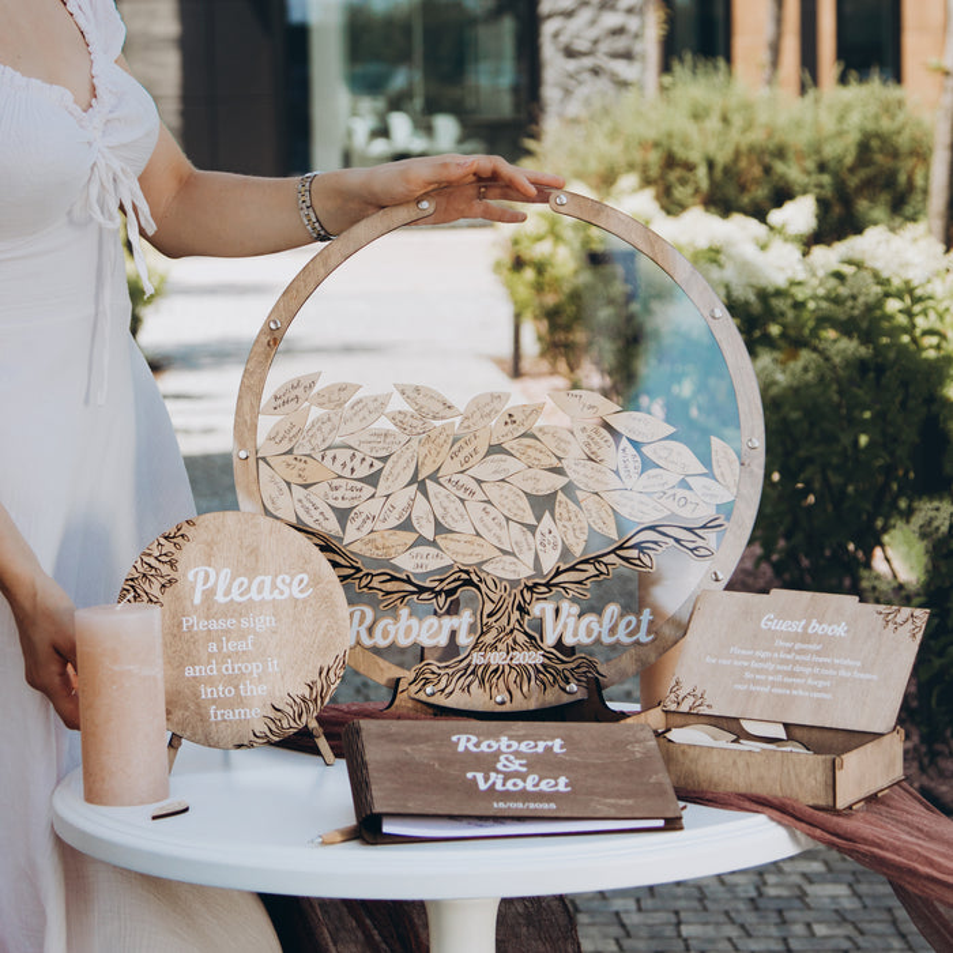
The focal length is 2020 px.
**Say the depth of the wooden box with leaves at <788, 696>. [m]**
1.62 meters

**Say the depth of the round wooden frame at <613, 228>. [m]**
1.75 meters

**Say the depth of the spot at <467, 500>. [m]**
1.74 meters

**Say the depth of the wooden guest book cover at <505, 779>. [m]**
1.51 meters

